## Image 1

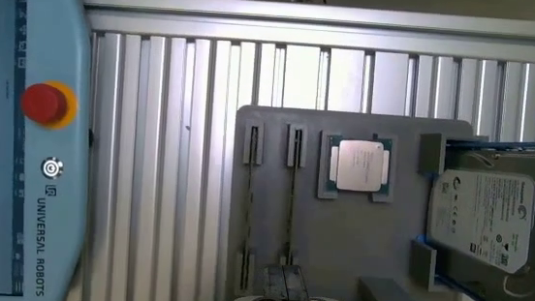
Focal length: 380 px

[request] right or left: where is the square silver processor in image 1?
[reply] right
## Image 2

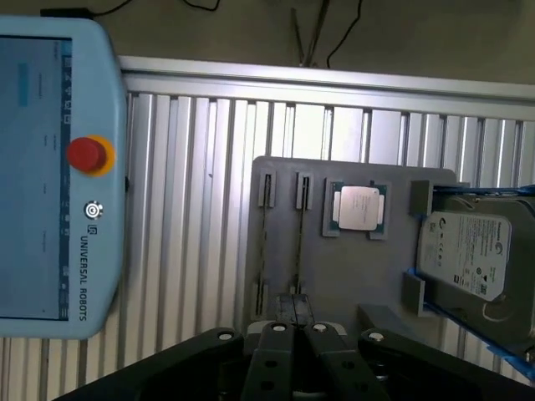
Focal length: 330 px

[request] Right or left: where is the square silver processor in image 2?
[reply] right
